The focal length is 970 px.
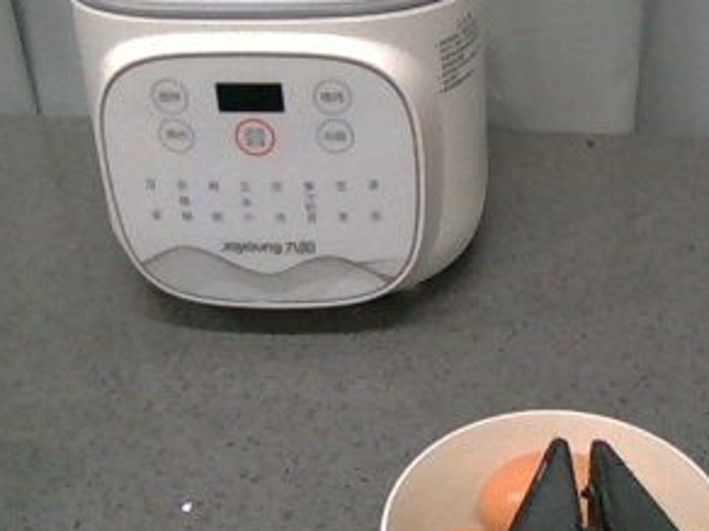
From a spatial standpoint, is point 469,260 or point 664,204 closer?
point 469,260

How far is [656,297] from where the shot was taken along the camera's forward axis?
20.40 inches

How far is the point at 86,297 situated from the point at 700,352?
33.4 centimetres

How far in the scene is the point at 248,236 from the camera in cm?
47.2

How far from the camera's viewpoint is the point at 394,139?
439 millimetres

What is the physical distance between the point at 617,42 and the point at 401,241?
1.019 feet

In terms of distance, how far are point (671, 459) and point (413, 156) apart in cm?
18.1

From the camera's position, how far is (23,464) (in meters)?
0.444

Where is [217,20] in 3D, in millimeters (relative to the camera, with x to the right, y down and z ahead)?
(-59, -108, 431)

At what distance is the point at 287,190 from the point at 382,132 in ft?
0.176

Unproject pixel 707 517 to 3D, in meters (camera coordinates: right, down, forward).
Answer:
(0.122, 0.088, 0.323)

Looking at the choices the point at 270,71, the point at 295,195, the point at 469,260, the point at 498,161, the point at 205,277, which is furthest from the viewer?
the point at 498,161

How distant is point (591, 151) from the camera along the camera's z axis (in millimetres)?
690

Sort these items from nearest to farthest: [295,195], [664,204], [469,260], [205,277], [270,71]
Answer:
1. [270,71]
2. [295,195]
3. [205,277]
4. [469,260]
5. [664,204]

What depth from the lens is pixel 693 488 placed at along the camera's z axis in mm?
332

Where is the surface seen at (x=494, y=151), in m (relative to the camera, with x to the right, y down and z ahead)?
(0.102, -0.083, 0.699)

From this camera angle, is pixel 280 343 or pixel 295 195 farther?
pixel 280 343

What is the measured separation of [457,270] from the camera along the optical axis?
558 millimetres

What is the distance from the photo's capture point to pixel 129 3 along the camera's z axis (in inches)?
17.45

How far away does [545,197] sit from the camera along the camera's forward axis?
2.061 ft

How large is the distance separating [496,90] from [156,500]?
41.8 cm

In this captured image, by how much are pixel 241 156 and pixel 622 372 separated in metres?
0.209
